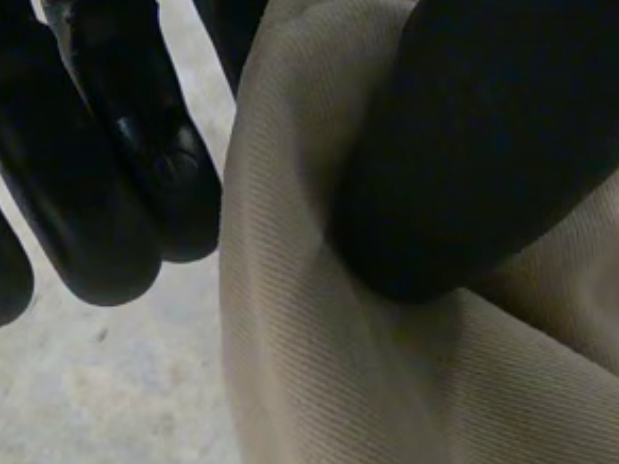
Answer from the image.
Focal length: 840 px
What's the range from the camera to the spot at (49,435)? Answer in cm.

approx. 60.9 centimetres

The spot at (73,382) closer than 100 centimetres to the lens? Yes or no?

yes

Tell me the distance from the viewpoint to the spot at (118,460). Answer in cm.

approx. 61.0 centimetres

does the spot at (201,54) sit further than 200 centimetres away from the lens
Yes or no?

no

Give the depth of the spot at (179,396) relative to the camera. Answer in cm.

approx. 62.8 centimetres

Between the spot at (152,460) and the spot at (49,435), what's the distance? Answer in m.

approx. 0.081 metres

